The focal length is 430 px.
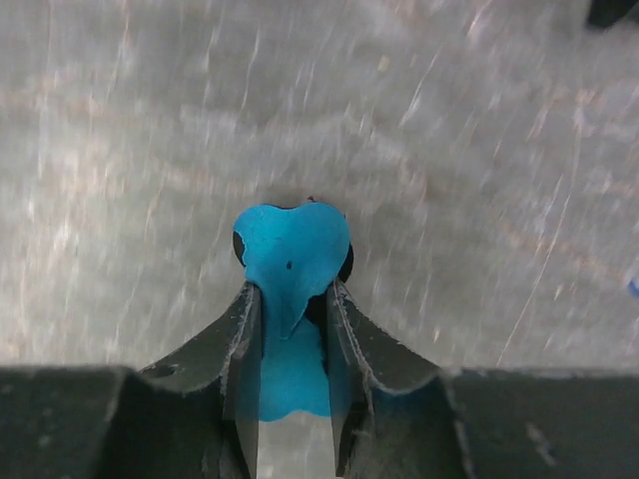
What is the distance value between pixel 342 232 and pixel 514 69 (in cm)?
10.4

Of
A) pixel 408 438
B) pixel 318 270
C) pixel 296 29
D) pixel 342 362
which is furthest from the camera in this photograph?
pixel 296 29

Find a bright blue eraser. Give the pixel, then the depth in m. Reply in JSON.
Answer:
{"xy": [292, 245], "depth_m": 0.135}

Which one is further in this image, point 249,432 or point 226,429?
point 249,432

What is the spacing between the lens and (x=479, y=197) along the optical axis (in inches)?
7.00

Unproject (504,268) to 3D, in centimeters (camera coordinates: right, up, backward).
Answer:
(7.7, -1.2, -18.4)

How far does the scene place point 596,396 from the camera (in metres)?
0.034

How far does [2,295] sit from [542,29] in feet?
0.747

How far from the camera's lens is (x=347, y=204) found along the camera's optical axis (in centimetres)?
16.7

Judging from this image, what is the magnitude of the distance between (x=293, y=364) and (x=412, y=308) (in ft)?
0.215

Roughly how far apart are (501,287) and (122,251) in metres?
0.152

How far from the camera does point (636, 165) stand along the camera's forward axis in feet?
0.623

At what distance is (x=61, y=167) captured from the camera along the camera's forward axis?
14.6 cm

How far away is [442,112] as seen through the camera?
17.1 centimetres

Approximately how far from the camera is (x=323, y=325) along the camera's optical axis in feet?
0.438

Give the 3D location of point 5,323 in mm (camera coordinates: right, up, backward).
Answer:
(-112, -30, -148)

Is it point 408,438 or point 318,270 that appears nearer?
point 408,438

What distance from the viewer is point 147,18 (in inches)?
5.76
